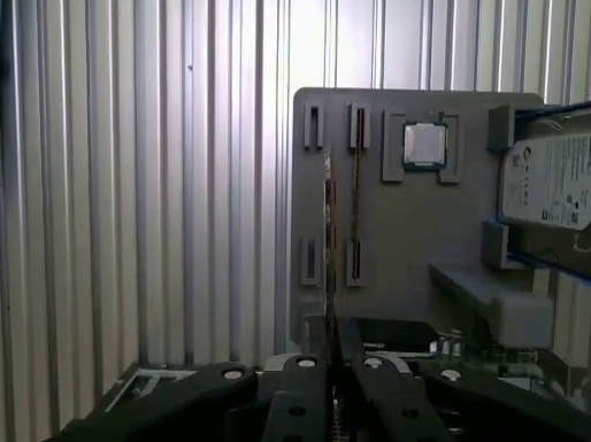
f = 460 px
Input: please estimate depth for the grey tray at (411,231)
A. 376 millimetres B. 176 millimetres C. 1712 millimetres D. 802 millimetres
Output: A
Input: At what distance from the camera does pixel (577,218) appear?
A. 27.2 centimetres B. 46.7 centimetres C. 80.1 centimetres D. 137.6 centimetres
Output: A
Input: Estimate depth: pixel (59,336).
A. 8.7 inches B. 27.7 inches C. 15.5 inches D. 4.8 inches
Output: C
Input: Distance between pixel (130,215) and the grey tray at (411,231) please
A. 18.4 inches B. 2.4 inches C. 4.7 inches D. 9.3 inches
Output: D
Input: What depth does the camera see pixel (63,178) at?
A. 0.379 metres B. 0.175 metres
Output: A
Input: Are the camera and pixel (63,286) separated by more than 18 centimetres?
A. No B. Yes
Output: B
